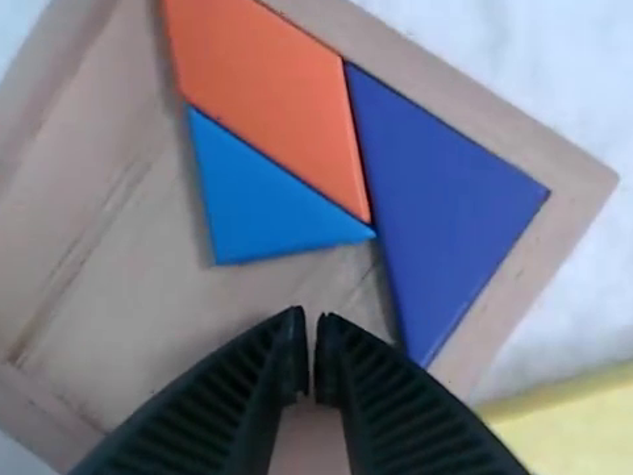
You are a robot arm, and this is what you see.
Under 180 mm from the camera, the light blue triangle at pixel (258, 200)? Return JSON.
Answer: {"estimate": true}
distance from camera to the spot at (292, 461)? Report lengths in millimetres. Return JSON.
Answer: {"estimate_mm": 133}
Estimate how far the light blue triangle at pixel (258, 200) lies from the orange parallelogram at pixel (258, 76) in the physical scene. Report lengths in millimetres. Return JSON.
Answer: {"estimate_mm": 26}
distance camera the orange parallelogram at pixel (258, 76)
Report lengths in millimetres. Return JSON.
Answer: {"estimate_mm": 126}
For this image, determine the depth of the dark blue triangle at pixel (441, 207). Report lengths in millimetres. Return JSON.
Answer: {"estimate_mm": 122}
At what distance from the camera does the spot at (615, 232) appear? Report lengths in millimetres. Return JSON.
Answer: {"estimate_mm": 124}
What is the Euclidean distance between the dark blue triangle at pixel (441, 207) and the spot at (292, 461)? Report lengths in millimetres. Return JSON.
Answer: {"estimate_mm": 65}
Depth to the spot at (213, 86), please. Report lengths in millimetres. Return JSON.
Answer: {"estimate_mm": 128}
